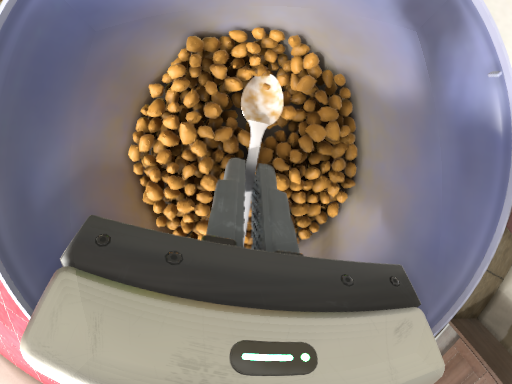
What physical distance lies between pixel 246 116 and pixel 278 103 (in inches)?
1.07

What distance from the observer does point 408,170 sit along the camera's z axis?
0.432 feet

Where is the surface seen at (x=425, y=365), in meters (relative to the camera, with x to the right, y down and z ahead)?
(0.046, 0.047, 0.041)

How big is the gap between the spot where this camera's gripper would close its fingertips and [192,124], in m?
0.052

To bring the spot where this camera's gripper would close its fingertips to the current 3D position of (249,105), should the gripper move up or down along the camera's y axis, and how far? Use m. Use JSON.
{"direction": "up", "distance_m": 0.050}

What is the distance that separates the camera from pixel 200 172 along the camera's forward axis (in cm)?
17.0

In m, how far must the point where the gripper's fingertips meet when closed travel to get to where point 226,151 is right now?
0.030

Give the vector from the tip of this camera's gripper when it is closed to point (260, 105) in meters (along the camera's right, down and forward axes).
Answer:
(0.008, -0.052, 0.013)

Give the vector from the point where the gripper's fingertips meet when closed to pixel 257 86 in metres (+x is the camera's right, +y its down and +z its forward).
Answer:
(0.006, -0.067, 0.011)

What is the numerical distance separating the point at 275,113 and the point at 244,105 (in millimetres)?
23

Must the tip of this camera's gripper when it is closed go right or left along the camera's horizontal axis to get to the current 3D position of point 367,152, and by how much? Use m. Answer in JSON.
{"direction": "right", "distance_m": 0.090}

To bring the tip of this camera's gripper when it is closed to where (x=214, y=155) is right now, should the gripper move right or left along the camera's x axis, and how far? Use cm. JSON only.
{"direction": "left", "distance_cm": 2.5}

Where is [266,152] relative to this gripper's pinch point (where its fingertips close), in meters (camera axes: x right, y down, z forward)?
(0.012, -0.018, 0.020)

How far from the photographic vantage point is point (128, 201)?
155mm

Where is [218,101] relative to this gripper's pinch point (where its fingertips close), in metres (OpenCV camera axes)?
(-0.021, -0.051, 0.002)

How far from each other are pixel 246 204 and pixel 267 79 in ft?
0.308

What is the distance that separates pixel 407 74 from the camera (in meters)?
0.101

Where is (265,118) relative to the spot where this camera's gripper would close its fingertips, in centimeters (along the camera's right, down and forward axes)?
(1.1, -4.1, 0.9)

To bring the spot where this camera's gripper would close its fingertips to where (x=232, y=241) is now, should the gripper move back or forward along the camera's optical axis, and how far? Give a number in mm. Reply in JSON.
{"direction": "back", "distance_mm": 72}

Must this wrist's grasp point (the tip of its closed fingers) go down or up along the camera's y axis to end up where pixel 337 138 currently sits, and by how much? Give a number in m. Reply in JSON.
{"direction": "up", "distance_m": 0.028}
